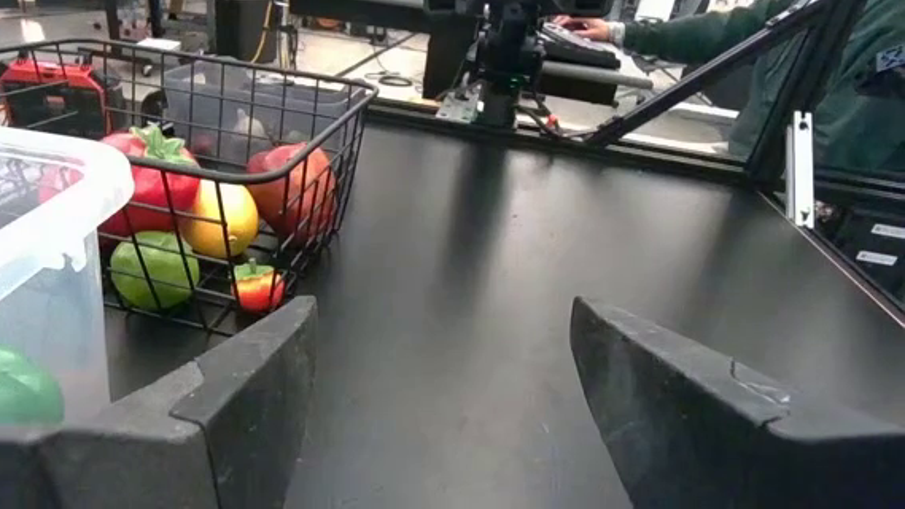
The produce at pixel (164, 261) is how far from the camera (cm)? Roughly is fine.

About 31 cm.

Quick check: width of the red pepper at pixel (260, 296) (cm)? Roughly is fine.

About 3 cm.

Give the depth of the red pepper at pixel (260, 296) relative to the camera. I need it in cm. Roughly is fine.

About 33 cm.

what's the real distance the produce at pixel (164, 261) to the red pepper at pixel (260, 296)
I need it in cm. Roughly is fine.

About 6 cm.

